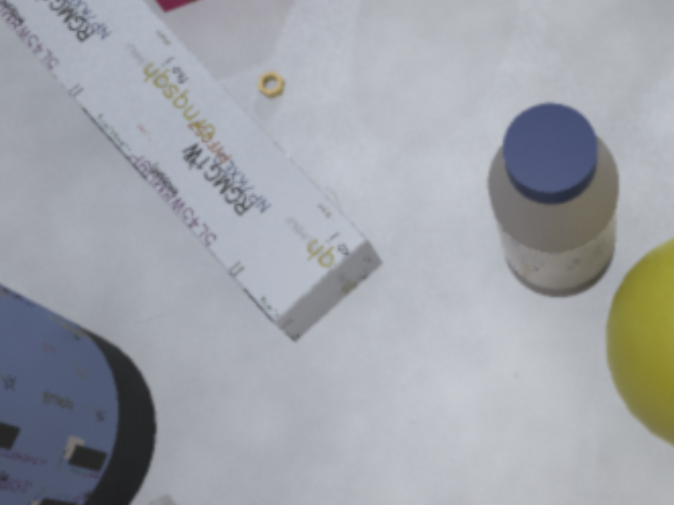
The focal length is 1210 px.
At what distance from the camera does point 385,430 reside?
47.3 cm

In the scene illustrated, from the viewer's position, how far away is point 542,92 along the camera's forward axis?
497 millimetres

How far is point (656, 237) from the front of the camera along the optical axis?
0.471m

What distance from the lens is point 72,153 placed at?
53.1 cm

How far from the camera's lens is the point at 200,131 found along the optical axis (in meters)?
0.483

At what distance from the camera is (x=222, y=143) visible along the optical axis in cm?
48.0

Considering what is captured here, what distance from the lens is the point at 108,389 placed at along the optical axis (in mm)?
449
